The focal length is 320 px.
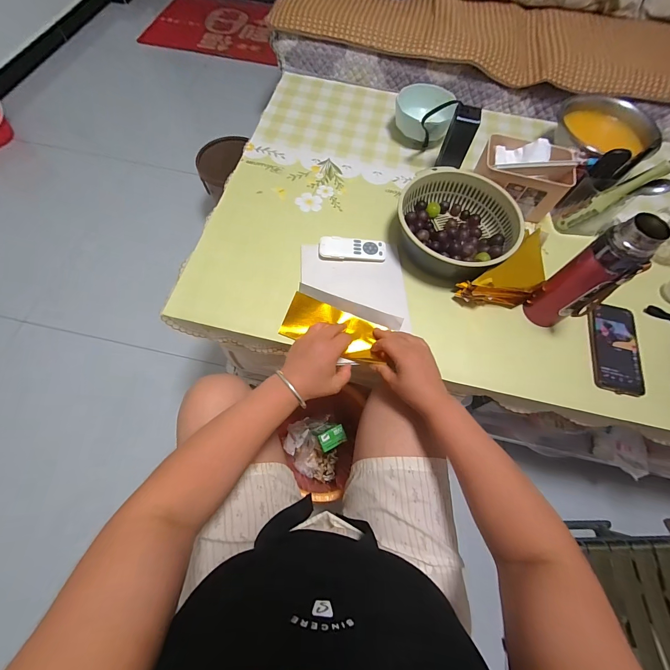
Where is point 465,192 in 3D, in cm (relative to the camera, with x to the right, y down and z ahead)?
(26.4, -28.8, 64.1)

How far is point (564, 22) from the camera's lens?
1.22 metres

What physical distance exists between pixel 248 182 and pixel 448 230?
0.43 m

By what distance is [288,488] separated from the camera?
0.52 meters

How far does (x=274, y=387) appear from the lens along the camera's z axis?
1.407ft

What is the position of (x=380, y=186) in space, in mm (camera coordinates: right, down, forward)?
(101, -327, 700)

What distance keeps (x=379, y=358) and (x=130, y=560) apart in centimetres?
40.7

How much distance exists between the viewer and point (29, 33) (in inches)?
68.32

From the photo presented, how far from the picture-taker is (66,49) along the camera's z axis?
182.4cm

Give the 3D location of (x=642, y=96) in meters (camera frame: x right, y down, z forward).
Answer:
(1.070, -0.831, 1.106)

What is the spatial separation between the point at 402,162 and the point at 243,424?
2.163ft

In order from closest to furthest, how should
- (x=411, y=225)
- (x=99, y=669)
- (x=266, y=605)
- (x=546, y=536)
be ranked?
(x=99, y=669) < (x=266, y=605) < (x=546, y=536) < (x=411, y=225)

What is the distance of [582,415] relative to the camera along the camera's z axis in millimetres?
543

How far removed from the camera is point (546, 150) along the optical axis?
62.9 cm

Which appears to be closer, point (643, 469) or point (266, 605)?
point (266, 605)

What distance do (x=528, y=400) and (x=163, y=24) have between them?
2.80 metres

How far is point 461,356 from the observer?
1.957 feet

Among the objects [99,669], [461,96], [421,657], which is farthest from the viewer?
[461,96]

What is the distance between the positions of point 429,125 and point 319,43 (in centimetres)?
76.0

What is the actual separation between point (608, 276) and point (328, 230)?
1.538 feet

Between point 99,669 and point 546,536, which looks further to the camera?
point 546,536

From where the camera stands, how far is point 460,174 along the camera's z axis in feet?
2.03

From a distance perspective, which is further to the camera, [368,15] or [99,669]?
[368,15]
